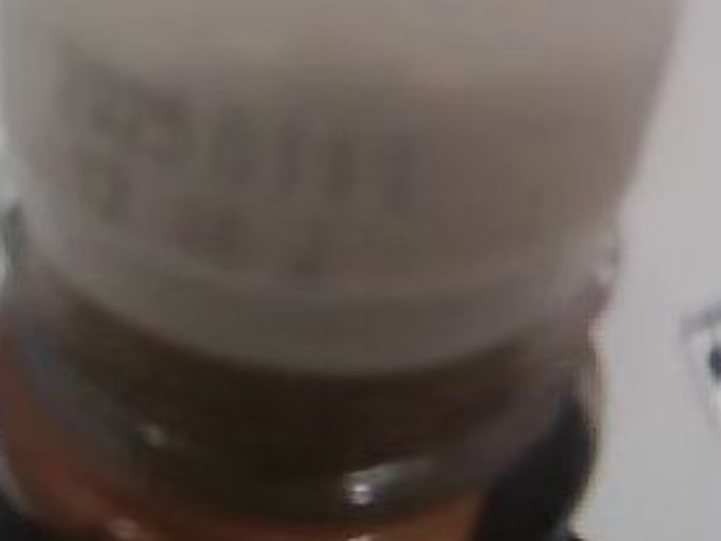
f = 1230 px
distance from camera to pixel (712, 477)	25.3 cm
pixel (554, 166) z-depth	25.5 cm
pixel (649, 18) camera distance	25.4 cm
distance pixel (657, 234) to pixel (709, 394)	3.3 cm
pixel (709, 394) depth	25.3 cm
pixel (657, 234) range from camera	25.3 cm
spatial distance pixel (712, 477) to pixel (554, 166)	6.7 cm
